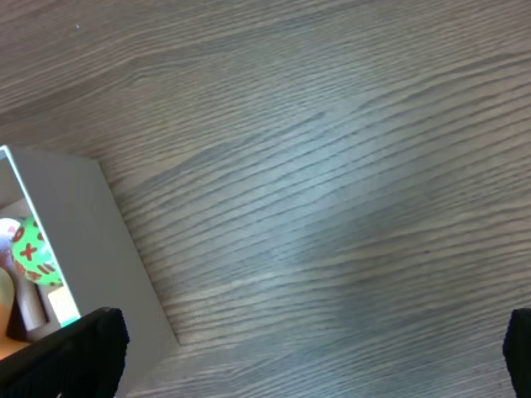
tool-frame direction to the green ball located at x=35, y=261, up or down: down
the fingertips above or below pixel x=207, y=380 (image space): above
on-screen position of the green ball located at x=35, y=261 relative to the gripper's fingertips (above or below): above
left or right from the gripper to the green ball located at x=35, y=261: left
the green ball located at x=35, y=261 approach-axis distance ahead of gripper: 17.3 centimetres
